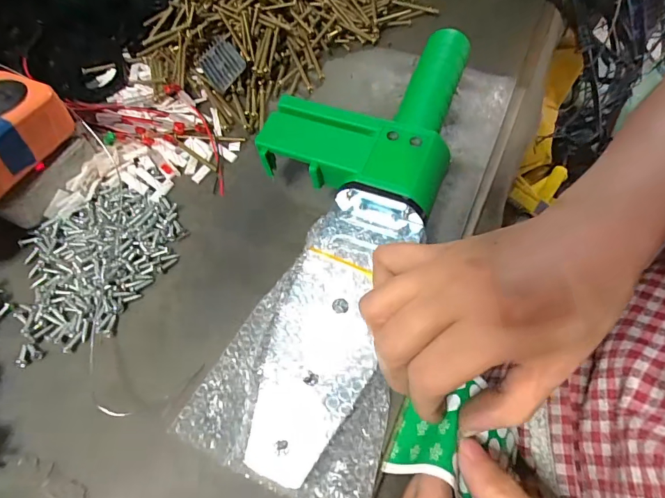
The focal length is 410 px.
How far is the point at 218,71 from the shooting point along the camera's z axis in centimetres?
34.1

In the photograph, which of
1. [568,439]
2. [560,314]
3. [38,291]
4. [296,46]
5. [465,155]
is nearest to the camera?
[560,314]

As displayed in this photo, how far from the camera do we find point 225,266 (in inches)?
10.64

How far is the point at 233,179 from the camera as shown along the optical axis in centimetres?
30.8

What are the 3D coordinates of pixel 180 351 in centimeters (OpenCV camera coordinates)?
(-8.9, 6.0, 24.0)

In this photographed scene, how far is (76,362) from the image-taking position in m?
0.239

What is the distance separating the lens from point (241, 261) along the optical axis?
27.1 cm

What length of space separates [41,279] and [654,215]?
1.126ft

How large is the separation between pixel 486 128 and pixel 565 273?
0.616ft

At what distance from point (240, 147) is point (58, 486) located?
23.9 centimetres

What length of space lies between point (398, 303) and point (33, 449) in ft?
0.672

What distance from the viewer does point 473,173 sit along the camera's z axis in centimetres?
29.8

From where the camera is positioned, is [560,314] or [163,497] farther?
[163,497]

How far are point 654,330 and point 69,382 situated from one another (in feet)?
1.014

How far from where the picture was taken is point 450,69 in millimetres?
287

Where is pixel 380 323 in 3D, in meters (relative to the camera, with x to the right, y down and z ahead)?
(0.023, 0.035, 0.193)

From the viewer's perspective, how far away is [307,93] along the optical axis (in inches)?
13.97

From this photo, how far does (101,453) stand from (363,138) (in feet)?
0.738

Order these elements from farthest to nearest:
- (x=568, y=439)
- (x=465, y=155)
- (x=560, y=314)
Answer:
(x=465, y=155)
(x=568, y=439)
(x=560, y=314)

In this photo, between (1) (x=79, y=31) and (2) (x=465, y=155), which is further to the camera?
(1) (x=79, y=31)

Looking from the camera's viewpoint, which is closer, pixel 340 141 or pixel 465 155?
pixel 340 141

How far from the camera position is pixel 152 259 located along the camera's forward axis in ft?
0.891

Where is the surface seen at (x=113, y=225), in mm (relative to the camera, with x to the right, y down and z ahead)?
(-149, -16, 281)
